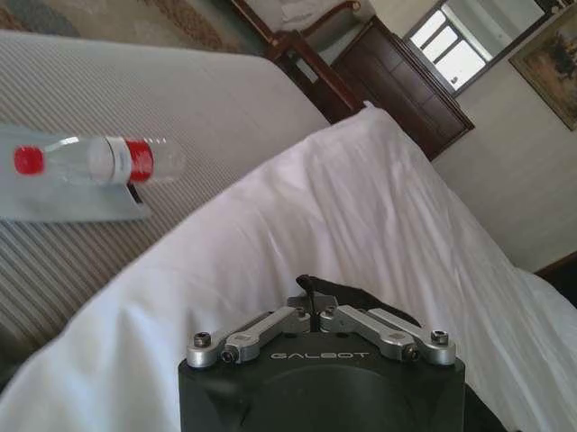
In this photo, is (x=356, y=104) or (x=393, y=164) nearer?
(x=393, y=164)

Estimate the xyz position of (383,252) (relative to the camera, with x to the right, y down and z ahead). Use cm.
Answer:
(14.0, 4.8, 53.7)

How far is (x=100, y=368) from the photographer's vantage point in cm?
18.5

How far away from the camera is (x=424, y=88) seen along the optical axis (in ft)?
9.082

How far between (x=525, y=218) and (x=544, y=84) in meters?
1.171

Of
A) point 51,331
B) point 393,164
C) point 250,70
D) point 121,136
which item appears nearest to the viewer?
point 51,331

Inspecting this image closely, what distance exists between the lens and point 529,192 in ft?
10.507

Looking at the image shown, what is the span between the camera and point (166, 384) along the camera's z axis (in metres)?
0.190

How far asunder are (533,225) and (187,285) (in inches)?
150.81

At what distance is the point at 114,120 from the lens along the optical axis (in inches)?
22.67

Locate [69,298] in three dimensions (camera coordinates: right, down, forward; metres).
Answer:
(-0.225, 0.079, 0.360)

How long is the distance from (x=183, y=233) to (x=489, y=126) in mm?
3464

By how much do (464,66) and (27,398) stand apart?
3.532 meters

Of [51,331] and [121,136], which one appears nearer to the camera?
[51,331]

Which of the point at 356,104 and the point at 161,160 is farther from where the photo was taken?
the point at 356,104

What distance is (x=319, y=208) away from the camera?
45.9 cm

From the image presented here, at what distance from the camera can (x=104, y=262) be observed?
408 millimetres

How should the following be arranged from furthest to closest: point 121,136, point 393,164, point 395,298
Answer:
point 393,164 → point 121,136 → point 395,298

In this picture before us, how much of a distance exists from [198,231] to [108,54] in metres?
0.577

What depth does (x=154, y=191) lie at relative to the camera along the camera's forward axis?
53.5 centimetres

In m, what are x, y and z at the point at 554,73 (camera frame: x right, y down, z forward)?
(2.115, -1.189, 2.843)

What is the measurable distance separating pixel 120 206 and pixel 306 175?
10.31 inches

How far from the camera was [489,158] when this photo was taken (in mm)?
3210
